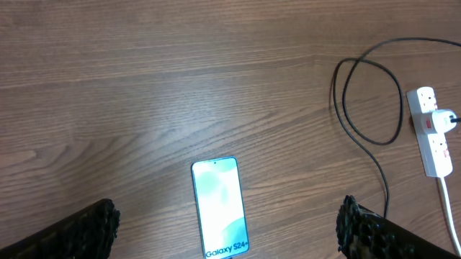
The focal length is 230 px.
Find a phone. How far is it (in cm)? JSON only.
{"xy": [215, 173], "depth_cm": 37.9}
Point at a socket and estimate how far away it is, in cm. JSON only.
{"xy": [436, 157], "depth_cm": 52.3}
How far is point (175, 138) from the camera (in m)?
0.373
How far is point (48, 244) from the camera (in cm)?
6.3
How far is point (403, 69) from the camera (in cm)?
55.2
